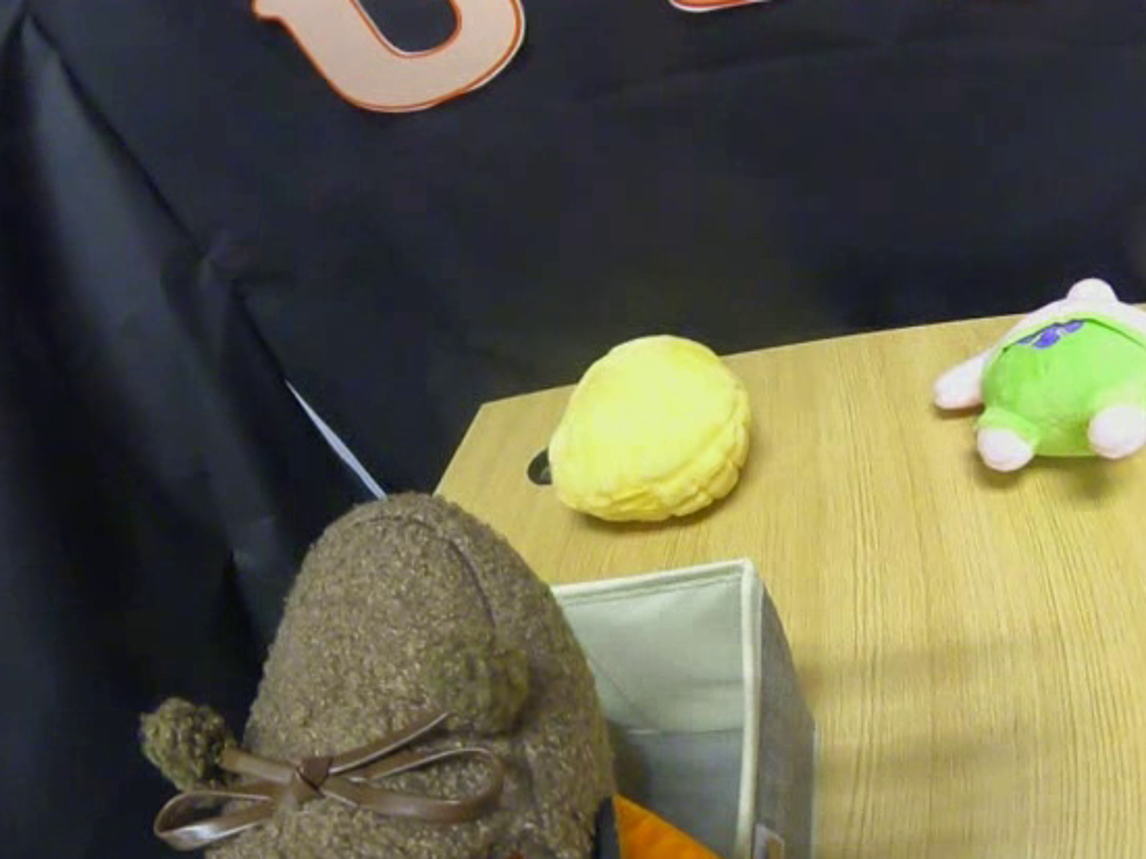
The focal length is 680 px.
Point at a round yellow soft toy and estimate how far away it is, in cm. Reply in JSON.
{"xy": [656, 425], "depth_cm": 47.4}
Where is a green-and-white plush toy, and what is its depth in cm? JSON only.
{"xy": [1063, 383], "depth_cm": 34.1}
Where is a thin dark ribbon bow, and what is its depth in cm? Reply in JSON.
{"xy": [342, 778], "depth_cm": 11.3}
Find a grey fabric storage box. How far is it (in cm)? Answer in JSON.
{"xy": [685, 643], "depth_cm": 28.7}
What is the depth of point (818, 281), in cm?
65.9
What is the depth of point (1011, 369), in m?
0.382
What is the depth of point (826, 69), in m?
0.463
